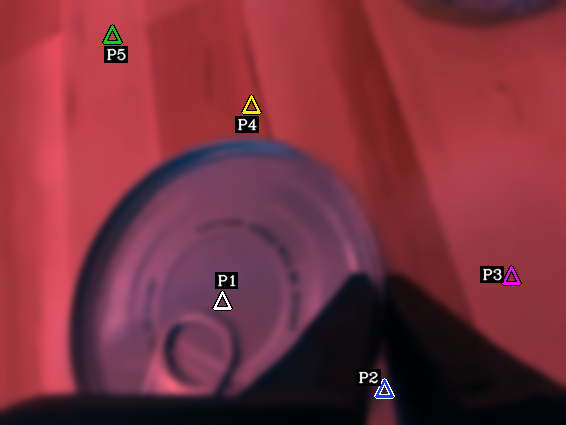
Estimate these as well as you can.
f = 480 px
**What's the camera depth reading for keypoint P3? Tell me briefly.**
Roughly 13 centimetres.

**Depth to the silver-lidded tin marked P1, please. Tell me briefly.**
12 centimetres or so.

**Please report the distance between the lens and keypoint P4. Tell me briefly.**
Estimated at 17 centimetres.

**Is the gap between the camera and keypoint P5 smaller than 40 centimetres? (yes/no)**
yes

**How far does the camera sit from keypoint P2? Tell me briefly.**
Estimated at 13 centimetres.

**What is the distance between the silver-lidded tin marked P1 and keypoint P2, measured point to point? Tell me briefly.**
I get 5 centimetres.

